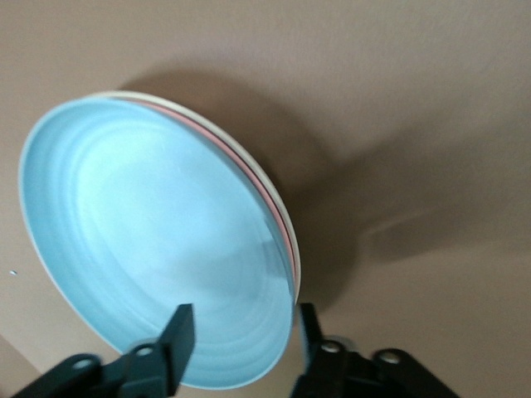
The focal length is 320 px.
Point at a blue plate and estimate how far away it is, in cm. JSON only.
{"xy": [149, 240], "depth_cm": 22.2}
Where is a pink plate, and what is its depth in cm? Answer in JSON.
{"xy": [273, 207], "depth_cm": 16.2}
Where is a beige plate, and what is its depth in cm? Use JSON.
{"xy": [229, 143], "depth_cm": 16.0}
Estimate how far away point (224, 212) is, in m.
0.19
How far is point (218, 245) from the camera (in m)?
0.20
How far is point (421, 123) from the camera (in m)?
0.14
